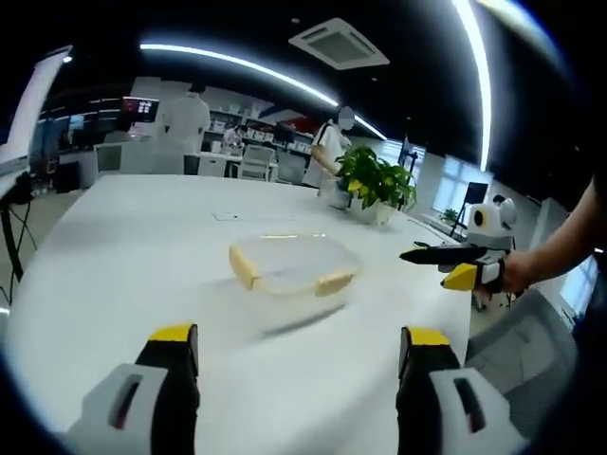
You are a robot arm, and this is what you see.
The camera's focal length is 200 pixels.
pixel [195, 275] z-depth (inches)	10.2
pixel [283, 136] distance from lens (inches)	155.4
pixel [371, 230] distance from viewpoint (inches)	29.8
